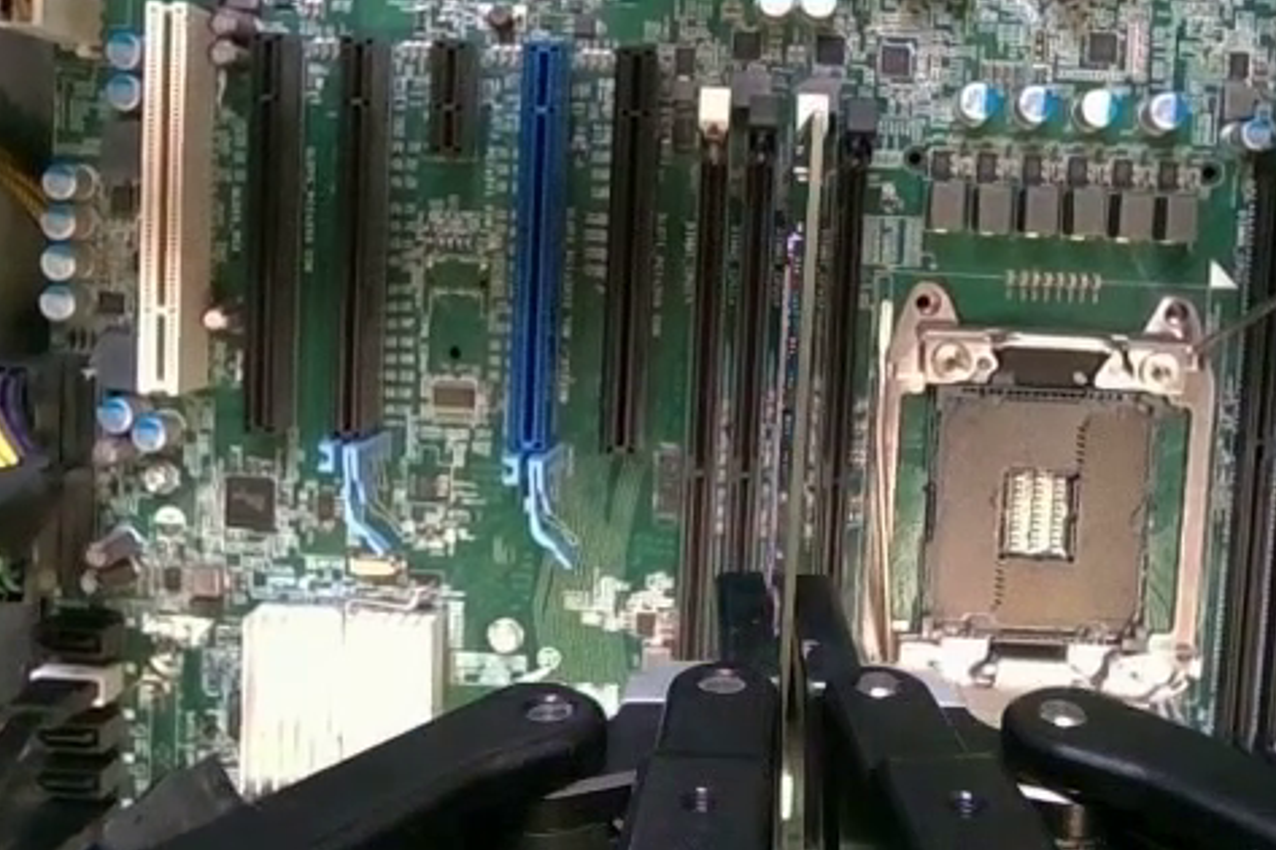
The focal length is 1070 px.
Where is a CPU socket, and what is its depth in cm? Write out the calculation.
Position in the image: (1037, 487)
Opposite edges: (878, 480), (1206, 502)
Apparent span = sqrt((1206 - 878)^2 + (502 - 480)^2) = 329 px
Physical span: about 7.5 cm
Depth = focal length * physical span / apparent span = 1070 * 7.5 / 329 = 24.4 cm
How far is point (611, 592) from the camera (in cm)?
24.7
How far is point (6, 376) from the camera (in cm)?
22.1
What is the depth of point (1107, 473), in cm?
24.1
